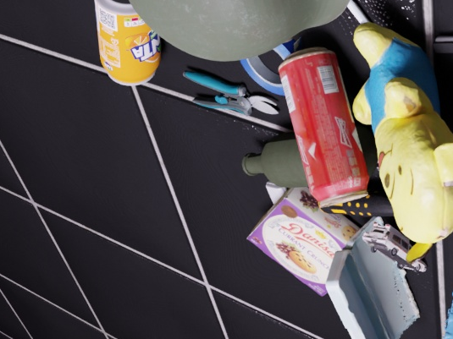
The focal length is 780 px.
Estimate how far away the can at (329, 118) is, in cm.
85.3
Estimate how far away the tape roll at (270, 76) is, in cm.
92.9
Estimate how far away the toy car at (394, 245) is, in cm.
100.9
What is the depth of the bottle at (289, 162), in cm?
97.7
